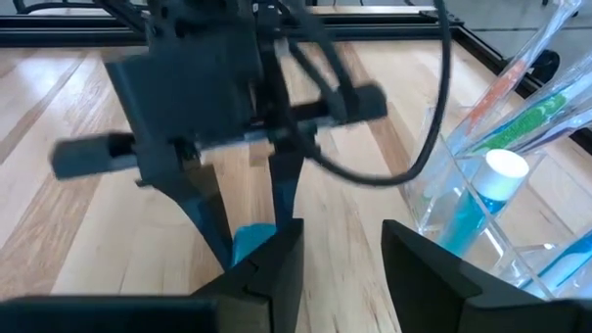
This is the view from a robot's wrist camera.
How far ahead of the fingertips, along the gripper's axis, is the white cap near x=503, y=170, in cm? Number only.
6.4
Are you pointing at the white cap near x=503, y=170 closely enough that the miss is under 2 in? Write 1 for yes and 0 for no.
0
